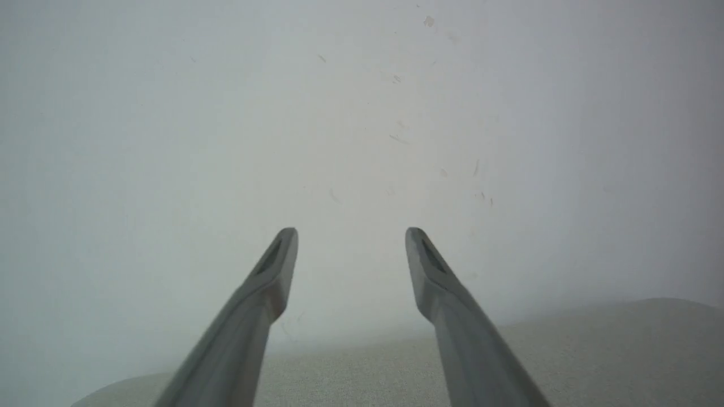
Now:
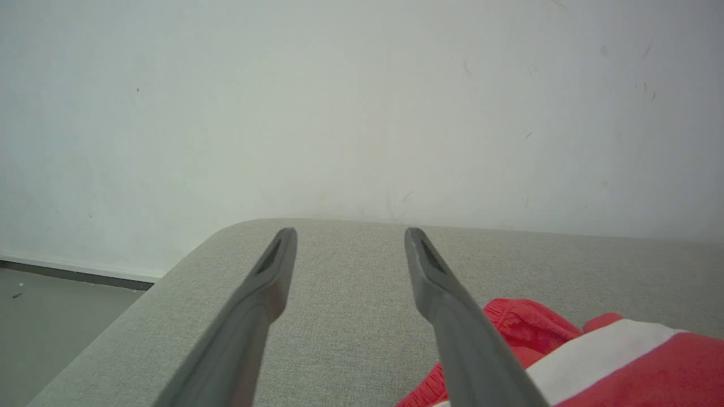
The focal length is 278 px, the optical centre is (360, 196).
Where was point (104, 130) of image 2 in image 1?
out of view
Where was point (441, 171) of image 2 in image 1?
[329, 293]
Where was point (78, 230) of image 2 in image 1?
out of view
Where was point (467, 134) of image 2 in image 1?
[347, 256]
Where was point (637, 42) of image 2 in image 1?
[473, 170]
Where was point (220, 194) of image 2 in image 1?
[68, 346]
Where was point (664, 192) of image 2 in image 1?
[526, 284]
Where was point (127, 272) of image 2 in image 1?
out of view
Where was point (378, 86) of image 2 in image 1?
[252, 218]
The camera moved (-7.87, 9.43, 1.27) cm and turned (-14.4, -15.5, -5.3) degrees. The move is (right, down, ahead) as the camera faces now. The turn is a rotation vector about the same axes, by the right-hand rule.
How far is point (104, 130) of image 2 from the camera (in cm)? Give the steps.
Same point in image 1: out of view, so can't triangulate
Estimated depth ~ 60.0 cm
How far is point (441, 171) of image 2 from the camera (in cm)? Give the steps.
Same point in image 1: (329, 293)
Lens distortion: small
Corrected for the turn = (329, 293) rotated by (14.4, 15.5, 5.3) degrees = (399, 220)
Parallax in y = 220 - 171 = 49 px
Pixels from centre = 220 - 196 = 24 px
Depth = (focal length * move down - pixels from centre * move ahead) / parallax = (278 * 9.43 - 24 * 1.27) / 49 = (2621.54 - 30.48) / 49 = 2591.06 / 49 = 52.9 cm
